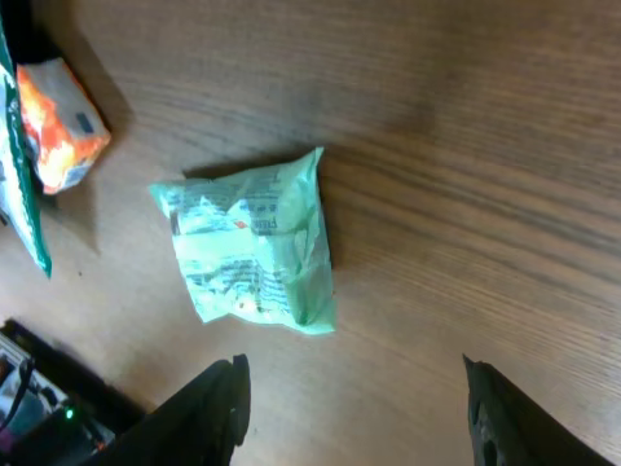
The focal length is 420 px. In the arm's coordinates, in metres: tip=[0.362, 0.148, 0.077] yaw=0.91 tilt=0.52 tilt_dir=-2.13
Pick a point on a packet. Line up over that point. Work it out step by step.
Packet: at (246, 215)
Going straight down, the gripper lands at: (459, 234)
Offset right in the image ~ -0.072 m
Offset up in the image ~ 0.006 m
Image right, in the arm's axes = (cos(yaw), sin(yaw)) = (cos(0.91), sin(0.91)) = (0.614, 0.790)
Image up, in the arm's axes = (-sin(yaw), cos(yaw)) = (-0.790, 0.614)
Move = offset right * image right + offset up * image up = -0.072 * (0.614, 0.790) + 0.006 * (-0.790, 0.614) = (-0.049, -0.053) m
New position = tip + move = (0.362, 0.148) + (-0.049, -0.053) = (0.313, 0.095) m
Length of the move = sqrt((-0.049)**2 + (-0.053)**2) = 0.072 m
Lined up to begin with (within 0.02 m)? 0.072 >= 0.02, so no
